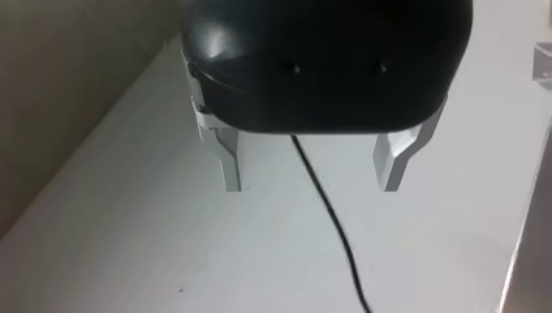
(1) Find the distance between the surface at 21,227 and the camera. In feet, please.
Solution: roughly 5.9 feet
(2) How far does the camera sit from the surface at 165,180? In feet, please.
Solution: roughly 5.1 feet
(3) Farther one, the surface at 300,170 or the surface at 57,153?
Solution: the surface at 57,153
